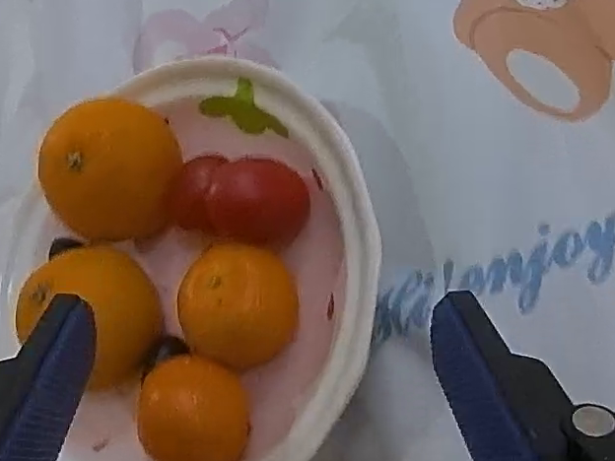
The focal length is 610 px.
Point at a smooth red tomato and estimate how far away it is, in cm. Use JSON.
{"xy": [256, 200], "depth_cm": 21.3}
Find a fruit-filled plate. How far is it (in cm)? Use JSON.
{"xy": [239, 111], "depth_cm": 25.2}
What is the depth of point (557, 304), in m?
0.164
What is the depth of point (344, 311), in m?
0.190
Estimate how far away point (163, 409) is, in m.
0.187
